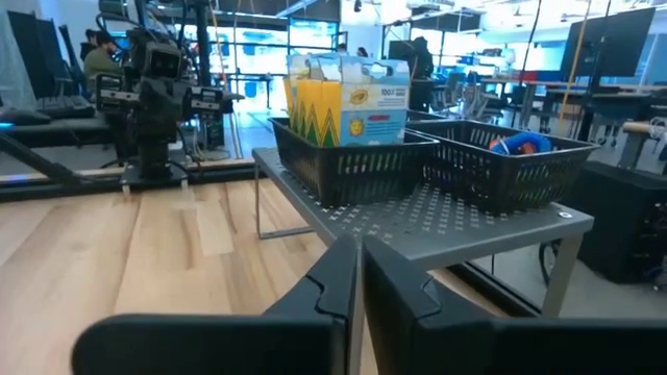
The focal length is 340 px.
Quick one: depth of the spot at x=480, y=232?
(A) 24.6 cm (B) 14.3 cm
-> (A)
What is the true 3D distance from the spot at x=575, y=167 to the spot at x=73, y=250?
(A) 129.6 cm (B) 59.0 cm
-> (B)
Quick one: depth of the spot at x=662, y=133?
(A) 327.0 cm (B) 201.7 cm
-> (B)
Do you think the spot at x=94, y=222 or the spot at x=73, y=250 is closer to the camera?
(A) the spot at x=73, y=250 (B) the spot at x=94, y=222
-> (A)
